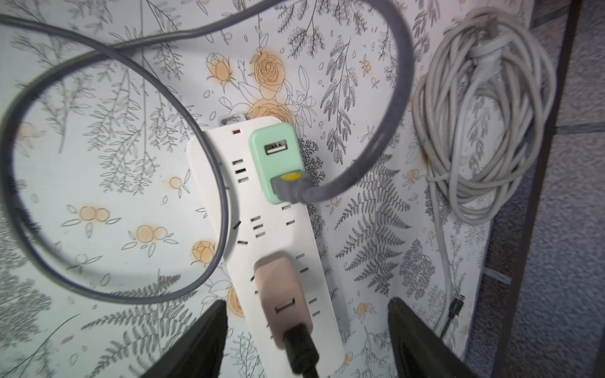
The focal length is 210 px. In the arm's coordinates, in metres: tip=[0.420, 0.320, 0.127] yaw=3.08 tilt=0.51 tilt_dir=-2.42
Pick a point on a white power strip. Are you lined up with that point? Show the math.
White power strip: pixel (269, 229)
Where the gripper would land: (276, 259)
Error right in the image: about 0.000 m
Error up in the image: about 0.015 m
Image right, in the arm's axes = (cos(yaw), sin(yaw)) = (cos(3.08), sin(3.08)) = (-0.998, 0.062)
Image up, in the arm's axes = (-sin(yaw), cos(yaw)) = (-0.062, -0.998)
Move = error right * image right + error up * image up = 0.000 * (-0.998, 0.062) + 0.015 * (-0.062, -0.998) = (-0.001, -0.015) m
Target = tip + move = (0.420, 0.320) + (-0.001, -0.015) = (0.419, 0.305) m
Length of the move = sqrt((-0.001)^2 + (-0.015)^2) = 0.015 m
Lined up (within 0.02 m)? 0.015 < 0.02, so yes
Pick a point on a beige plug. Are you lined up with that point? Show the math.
Beige plug: pixel (276, 277)
Where the gripper would land: (276, 259)
Error right in the image: about -0.003 m
Error up in the image: about -0.006 m
Image right, in the arm's axes = (cos(yaw), sin(yaw)) = (cos(3.08), sin(3.08)) = (-0.998, 0.062)
Image up, in the arm's axes = (-sin(yaw), cos(yaw)) = (-0.062, -0.998)
Move = error right * image right + error up * image up = -0.003 * (-0.998, 0.062) + (-0.006) * (-0.062, -0.998) = (0.003, 0.006) m
Target = tip + move = (0.420, 0.320) + (0.003, 0.006) = (0.423, 0.326) m
Length of the move = sqrt(0.003^2 + 0.006^2) = 0.007 m
Lined up (within 0.02 m)? 0.007 < 0.02, so yes
